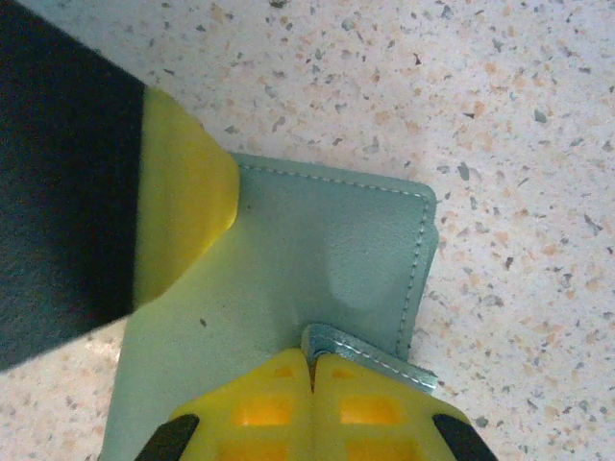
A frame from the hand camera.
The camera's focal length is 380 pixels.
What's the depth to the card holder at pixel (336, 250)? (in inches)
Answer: About 4.1 inches from the camera.
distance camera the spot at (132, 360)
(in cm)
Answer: Approximately 11.0 centimeters.
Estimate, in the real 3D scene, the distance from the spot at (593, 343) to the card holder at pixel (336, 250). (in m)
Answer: I get 0.081 meters.
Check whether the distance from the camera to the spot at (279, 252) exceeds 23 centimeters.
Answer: no
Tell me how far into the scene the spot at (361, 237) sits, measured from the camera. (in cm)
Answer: I'd say 10.4 centimeters.
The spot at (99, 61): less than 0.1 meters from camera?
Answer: yes
